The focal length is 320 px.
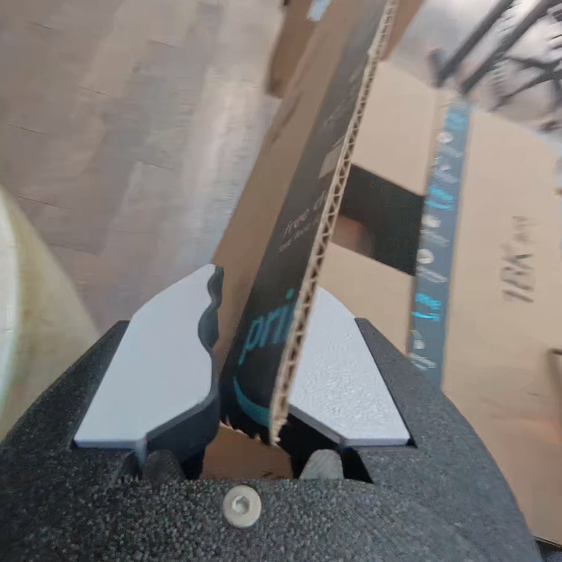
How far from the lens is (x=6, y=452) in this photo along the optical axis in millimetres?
54

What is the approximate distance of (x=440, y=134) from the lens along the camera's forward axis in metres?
0.468

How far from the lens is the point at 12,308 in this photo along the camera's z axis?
8.26 inches

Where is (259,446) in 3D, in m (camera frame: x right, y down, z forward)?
(-0.024, 0.159, 0.301)

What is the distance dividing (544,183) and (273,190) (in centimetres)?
51.8

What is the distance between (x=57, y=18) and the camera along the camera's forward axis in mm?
1405

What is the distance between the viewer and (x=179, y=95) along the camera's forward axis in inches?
57.95

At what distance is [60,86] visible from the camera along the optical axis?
1271mm

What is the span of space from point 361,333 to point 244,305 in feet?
0.146

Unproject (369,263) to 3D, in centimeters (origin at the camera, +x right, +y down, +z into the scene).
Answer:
(8.6, -1.7, 34.1)

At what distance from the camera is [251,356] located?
88 mm

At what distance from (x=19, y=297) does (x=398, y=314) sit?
33.1cm

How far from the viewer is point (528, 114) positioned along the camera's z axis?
2489 mm

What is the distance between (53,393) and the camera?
0.065 meters

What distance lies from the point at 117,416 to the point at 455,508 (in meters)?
0.064

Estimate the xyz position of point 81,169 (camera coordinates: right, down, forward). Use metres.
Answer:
(-0.782, -0.434, 1.159)

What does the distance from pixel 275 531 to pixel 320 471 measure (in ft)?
0.046

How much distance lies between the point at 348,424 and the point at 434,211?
39.2 cm
